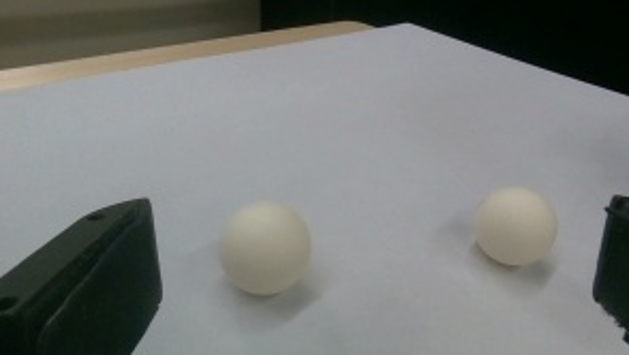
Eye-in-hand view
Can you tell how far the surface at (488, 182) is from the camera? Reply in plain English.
The range from the camera to the surface at (488, 182) is 307 mm.
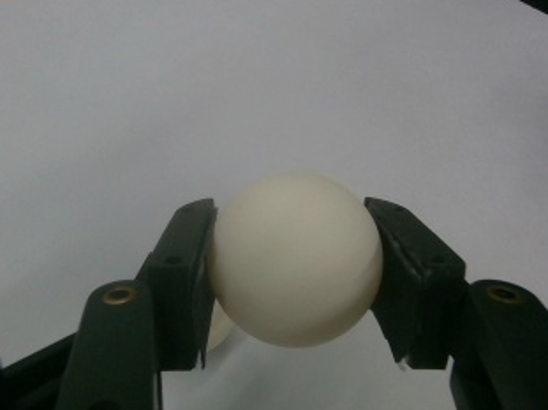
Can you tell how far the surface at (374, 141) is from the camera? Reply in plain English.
The range from the camera to the surface at (374, 141) is 256 mm.
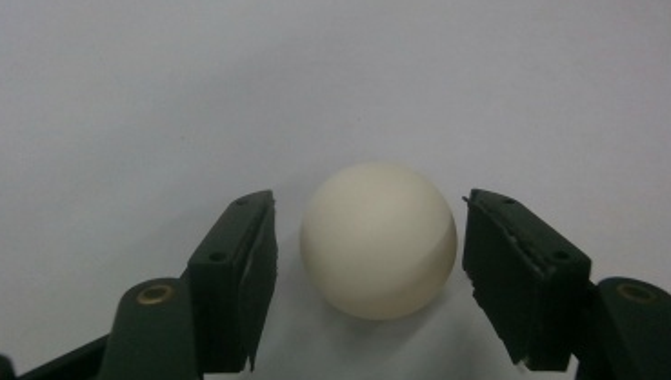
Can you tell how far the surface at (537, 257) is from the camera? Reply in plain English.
The range from the camera to the surface at (537, 257) is 69 mm.
